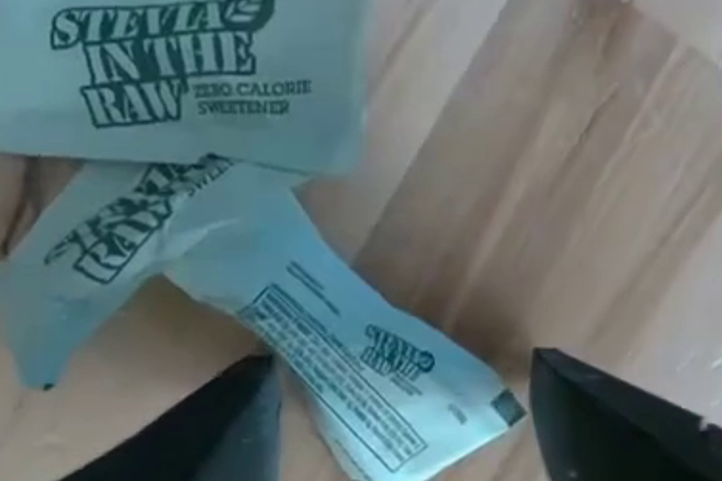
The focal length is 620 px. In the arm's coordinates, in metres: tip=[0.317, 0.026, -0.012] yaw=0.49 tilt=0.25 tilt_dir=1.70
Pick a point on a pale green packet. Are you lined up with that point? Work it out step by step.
Pale green packet: at (410, 403)
Going straight down, the gripper lands at: (414, 369)
Error right in the picture ≈ -0.002 m
Error up in the picture ≈ -0.004 m
Picture right, in the arm's axes = (cos(yaw), sin(yaw)) = (cos(0.49), sin(0.49)) = (0.882, 0.471)
Picture up, in the arm's axes = (-sin(yaw), cos(yaw)) = (-0.471, 0.882)
Move = error right * picture right + error up * picture up = -0.002 * (0.882, 0.471) + (-0.004) * (-0.471, 0.882) = (0.000, -0.004) m
Target = tip + move = (0.317, 0.026) + (0.000, -0.004) = (0.317, 0.022) m
Distance to move = sqrt(0.000^2 + (-0.004)^2) = 0.004 m
Lined up (within 0.02 m)? 0.004 < 0.02, so yes
